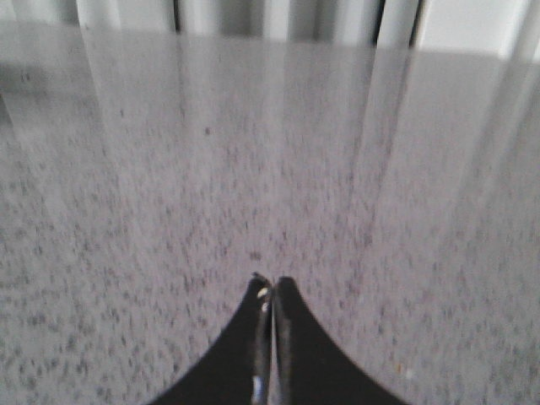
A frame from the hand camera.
<question>The point at (107, 270) — depth? Give it in m.</question>
<answer>Depth: 0.199 meters.</answer>
<question>depth of the point at (396, 13)
Give it in m.</question>
<answer>Roughly 0.607 meters.</answer>
<question>Distance of the point at (232, 209) from the lens? Give it in m.</question>
<answer>The point at (232, 209) sits about 0.245 meters away.</answer>
<question>What's the as-the-crow-flies distance from the point at (123, 256) to the point at (58, 285)? Give it in m.</question>
<answer>My estimate is 0.031 meters.</answer>
